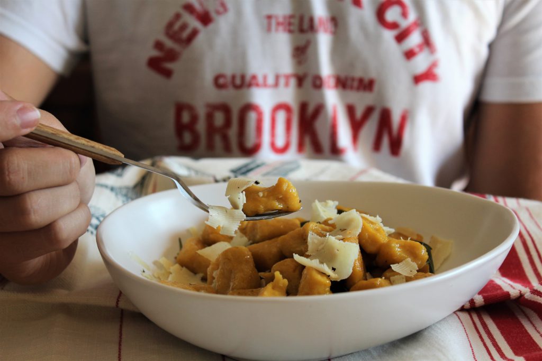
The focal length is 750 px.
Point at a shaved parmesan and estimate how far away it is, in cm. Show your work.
Position in the image: (332, 255)
Edges: (308, 242), (353, 266)
Size in the image = √((353 - 308)² + (266 - 242)²) = 51 px
Real size ≈ 2.7 cm
Depth = focal length · real size / size in the image = 750 · 2.7 / 51 = 39.7 cm
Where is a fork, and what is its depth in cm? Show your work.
Position in the image: (119, 158)
Edges: (35, 130), (293, 212)
Size in the image = √((293 - 35)² + (212 - 130)²) = 271 px
Real size ≈ 15.0 cm
Depth = focal length · real size / size in the image = 750 · 15.0 / 271 = 41.5 cm
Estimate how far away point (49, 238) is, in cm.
42.8
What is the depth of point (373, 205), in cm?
53.4
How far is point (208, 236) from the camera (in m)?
0.496
